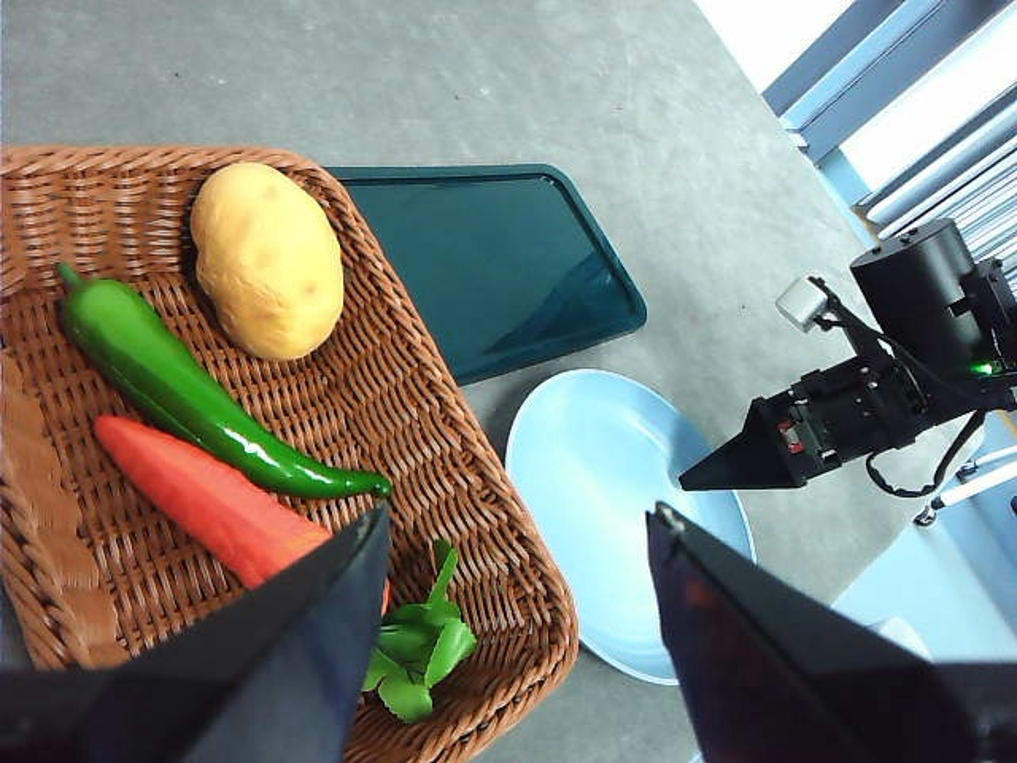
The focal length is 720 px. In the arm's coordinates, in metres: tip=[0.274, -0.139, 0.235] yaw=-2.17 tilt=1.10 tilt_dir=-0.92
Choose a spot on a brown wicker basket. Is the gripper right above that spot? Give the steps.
Brown wicker basket: pixel (104, 579)
Spot straight below the gripper: (227, 749)
Offset right in the picture ≈ -0.062 m
Offset up in the picture ≈ 0.051 m
Picture right, in the arm's axes = (cos(yaw), sin(yaw)) = (cos(-2.17), sin(-2.17)) = (-0.564, -0.826)
Picture up, in the arm's axes = (-sin(yaw), cos(yaw)) = (0.826, -0.564)
Move = offset right × picture right + offset up × picture up = -0.062 × (-0.564, -0.826) + 0.051 × (0.826, -0.564) = (0.077, 0.022) m
Target = tip + move = (0.274, -0.139) + (0.077, 0.022) = (0.351, -0.117) m
Length of the move = √(0.077² + 0.022²) = 0.080 m
Lined up (within 0.02 m)? 0.080 ≥ 0.02, so no
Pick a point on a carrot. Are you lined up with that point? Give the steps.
Carrot: pixel (248, 531)
Spot straight below the gripper: (227, 749)
Offset right in the picture ≈ -0.019 m (measured in the arm's xy plane; from this camera angle, the point appears right of the landing spot)
Offset up in the picture ≈ 0.068 m
Picture right, in the arm's axes = (cos(yaw), sin(yaw)) = (cos(-2.17), sin(-2.17)) = (-0.564, -0.826)
Picture up, in the arm's axes = (-sin(yaw), cos(yaw)) = (0.826, -0.564)
Move = offset right × picture right + offset up × picture up = -0.019 × (-0.564, -0.826) + 0.068 × (0.826, -0.564) = (0.067, -0.023) m
Target = tip + move = (0.274, -0.139) + (0.067, -0.023) = (0.341, -0.162) m
Length of the move = √(0.067² + (-0.023)²) = 0.071 m
Lined up (within 0.02 m)? 0.071 ≥ 0.02, so no
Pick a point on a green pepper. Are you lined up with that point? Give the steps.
Green pepper: pixel (112, 321)
Spot straight below the gripper: (227, 749)
Offset right in the picture ≈ -0.092 m
Offset up in the picture ≈ 0.147 m
Picture right, in the arm's axes = (cos(yaw), sin(yaw)) = (cos(-2.17), sin(-2.17)) = (-0.564, -0.826)
Picture up, in the arm's axes = (-sin(yaw), cos(yaw)) = (0.826, -0.564)
Move = offset right × picture right + offset up × picture up = -0.092 × (-0.564, -0.826) + 0.147 × (0.826, -0.564) = (0.173, -0.007) m
Target = tip + move = (0.274, -0.139) + (0.173, -0.007) = (0.447, -0.146) m
Length of the move = √(0.173² + (-0.007)²) = 0.173 m
Lined up (within 0.02 m)? 0.173 ≥ 0.02, so no
